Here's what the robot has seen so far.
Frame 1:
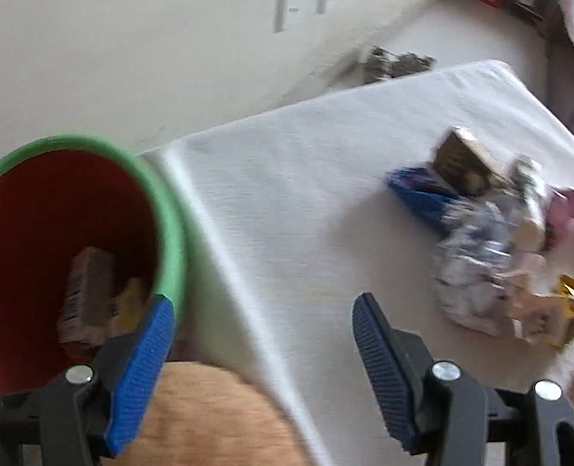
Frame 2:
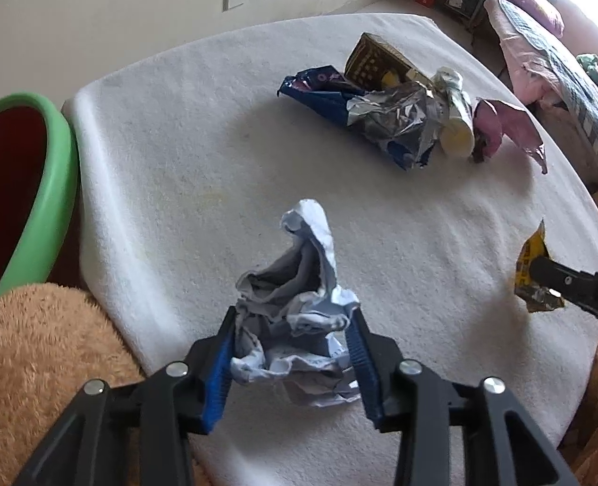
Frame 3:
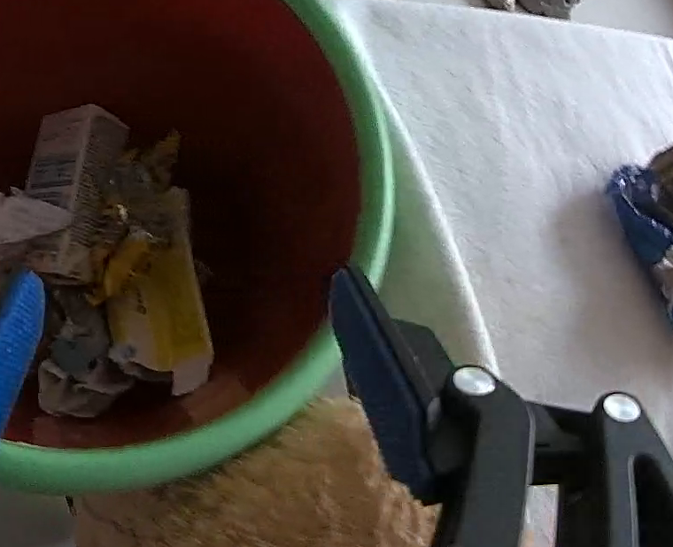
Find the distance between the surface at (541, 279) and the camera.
Around 27.5 cm.
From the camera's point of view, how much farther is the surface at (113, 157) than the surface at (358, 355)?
Around 21.3 cm.
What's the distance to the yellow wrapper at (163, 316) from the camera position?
Around 30.1 cm.
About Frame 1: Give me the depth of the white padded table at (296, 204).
Around 30.6 cm.
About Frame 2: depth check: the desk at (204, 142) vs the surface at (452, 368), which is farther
The desk at (204, 142).
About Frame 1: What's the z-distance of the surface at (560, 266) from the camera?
Around 29.3 cm.
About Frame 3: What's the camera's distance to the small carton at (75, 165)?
Around 29.4 cm.
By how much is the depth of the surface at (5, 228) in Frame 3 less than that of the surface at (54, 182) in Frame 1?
4.7 cm.
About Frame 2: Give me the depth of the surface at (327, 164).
Around 19.4 cm.
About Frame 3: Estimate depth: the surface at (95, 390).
Around 28.7 cm.
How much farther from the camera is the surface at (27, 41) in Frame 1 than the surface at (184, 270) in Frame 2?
16.0 cm.
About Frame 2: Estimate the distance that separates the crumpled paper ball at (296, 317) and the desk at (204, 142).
Around 14.5 cm.
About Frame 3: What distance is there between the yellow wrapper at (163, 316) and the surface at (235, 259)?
Around 6.0 cm.
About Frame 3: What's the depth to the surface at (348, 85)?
Around 21.7 cm.
